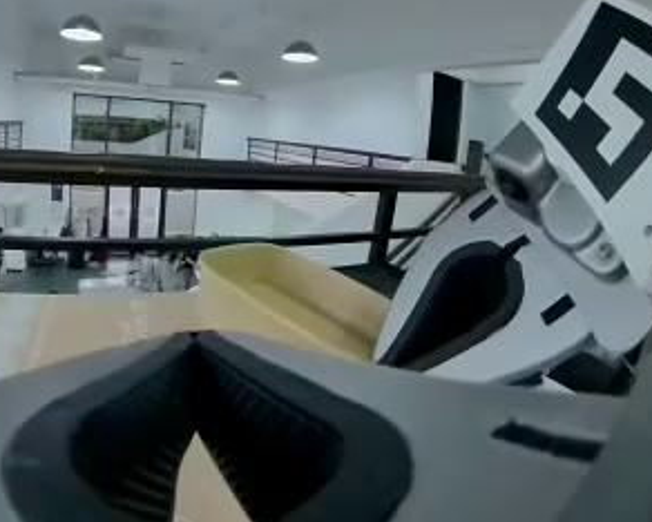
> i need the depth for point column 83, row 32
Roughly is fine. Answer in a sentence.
I'd say 8 feet.
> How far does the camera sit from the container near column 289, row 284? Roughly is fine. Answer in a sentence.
I'd say 1 foot.
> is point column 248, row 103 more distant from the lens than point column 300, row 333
yes
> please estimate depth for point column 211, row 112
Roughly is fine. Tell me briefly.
Roughly 21 feet from the viewpoint.
